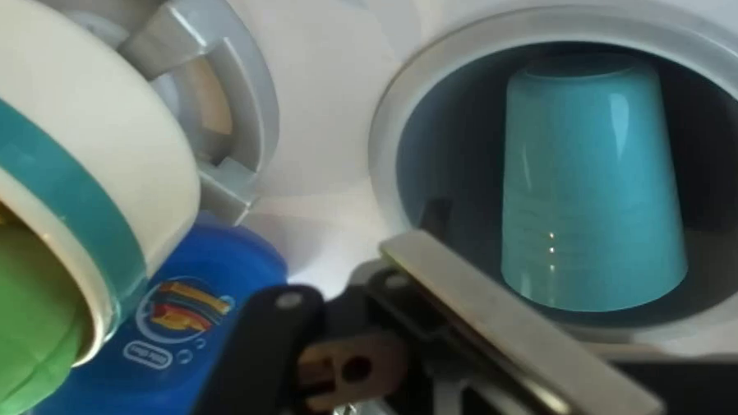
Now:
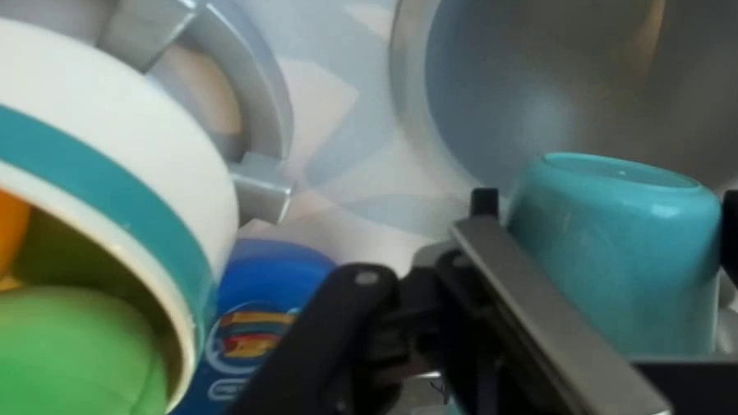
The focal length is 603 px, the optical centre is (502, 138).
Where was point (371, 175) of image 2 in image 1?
[332, 207]
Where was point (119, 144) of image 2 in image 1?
[96, 150]
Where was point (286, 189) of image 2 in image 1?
[247, 202]
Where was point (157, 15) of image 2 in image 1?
[172, 42]
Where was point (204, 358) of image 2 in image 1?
[129, 320]
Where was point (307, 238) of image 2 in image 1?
[265, 235]
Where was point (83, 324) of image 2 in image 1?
[23, 280]
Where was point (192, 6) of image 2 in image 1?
[204, 44]
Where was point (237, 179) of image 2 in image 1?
[206, 181]
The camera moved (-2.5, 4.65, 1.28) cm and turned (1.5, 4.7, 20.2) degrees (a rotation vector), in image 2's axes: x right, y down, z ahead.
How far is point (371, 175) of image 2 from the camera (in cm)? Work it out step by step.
Same point in image 1: (332, 207)
Lens distortion: small
Corrected for the turn = (332, 207) rotated by (-1.5, -4.7, -20.2) degrees = (316, 290)
Disparity in y = 290 - 175 = 115 px
Pixels from centre = 290 - 138 = 152 px
Depth = (focal length * move down - pixels from centre * move ahead) / disparity = (603 * 4.65 - 152 * 1.28) / 115 = (2803.95 - 194.56) / 115 = 2609.39 / 115 = 22.7 cm
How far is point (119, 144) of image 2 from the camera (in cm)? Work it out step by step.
Same point in image 1: (96, 150)
Lens distortion: small
Corrected for the turn = (96, 150) rotated by (-1.5, -4.7, -20.2) degrees = (53, 324)
Disparity in y = 324 - 144 = 180 px
Pixels from centre = 324 - 138 = 186 px
Depth = (focal length * move down - pixels from centre * move ahead) / disparity = (603 * 4.65 - 186 * 1.28) / 180 = (2803.95 - 238.08) / 180 = 2565.87 / 180 = 14.3 cm
